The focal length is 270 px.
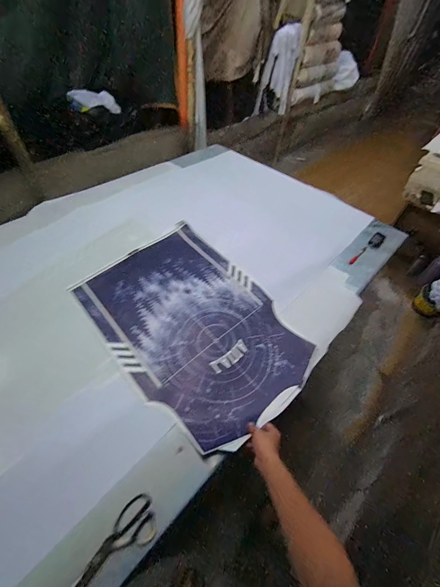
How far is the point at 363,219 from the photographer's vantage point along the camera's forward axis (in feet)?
3.907

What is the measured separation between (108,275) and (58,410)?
0.443 m

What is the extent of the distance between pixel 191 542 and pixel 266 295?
0.650 m

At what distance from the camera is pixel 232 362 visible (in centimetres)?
77.0

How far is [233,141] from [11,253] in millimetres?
2267

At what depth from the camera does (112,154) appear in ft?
5.835

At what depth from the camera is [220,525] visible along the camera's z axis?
21.21 inches

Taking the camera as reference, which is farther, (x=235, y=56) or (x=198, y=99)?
(x=235, y=56)

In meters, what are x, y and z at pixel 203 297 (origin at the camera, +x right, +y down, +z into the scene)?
(-0.053, 0.012, 0.880)

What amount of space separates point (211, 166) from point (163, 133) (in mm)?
776

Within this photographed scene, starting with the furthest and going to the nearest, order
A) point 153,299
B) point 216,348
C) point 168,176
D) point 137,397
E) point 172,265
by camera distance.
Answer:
point 168,176 > point 172,265 > point 153,299 > point 216,348 > point 137,397

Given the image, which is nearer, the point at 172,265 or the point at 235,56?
the point at 172,265

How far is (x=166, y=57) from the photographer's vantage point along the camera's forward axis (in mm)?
1698

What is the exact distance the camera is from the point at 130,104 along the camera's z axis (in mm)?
1735

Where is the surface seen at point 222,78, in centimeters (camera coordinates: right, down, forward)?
(2.0, -179.1, 223.2)

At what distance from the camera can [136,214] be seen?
1.163m

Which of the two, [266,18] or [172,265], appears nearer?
[172,265]

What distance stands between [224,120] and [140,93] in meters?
0.941

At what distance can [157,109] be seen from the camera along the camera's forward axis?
180.2 centimetres

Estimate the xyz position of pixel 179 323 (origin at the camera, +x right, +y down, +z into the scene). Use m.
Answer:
(-0.125, 0.092, 0.831)

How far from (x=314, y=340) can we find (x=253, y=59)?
98.26 inches

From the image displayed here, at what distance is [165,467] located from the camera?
0.615 m

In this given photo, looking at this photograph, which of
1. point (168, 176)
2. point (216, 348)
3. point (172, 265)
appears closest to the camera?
point (216, 348)
